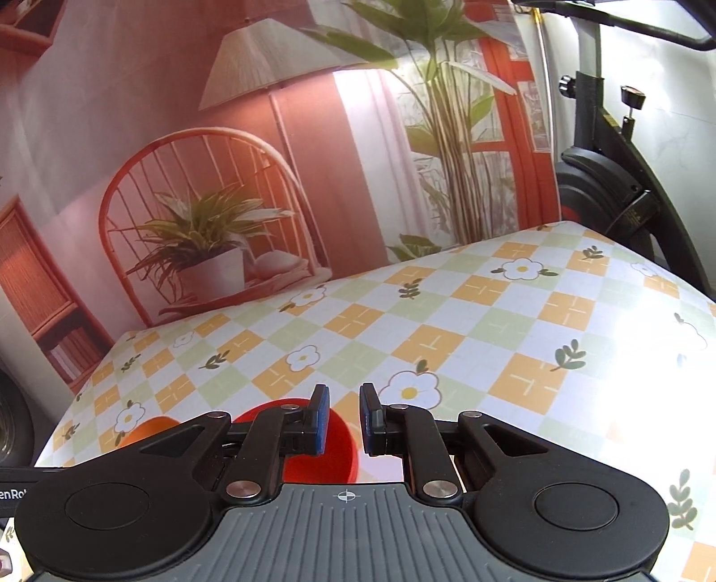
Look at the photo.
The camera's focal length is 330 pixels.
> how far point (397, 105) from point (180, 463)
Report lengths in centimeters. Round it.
59 centimeters
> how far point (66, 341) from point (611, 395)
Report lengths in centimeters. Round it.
98 centimeters
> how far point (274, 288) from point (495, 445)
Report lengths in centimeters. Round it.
61 centimeters
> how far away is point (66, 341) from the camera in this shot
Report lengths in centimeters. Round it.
61 centimeters
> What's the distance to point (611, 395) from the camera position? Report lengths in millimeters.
204 millimeters
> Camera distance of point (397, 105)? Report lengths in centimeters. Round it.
49 centimeters
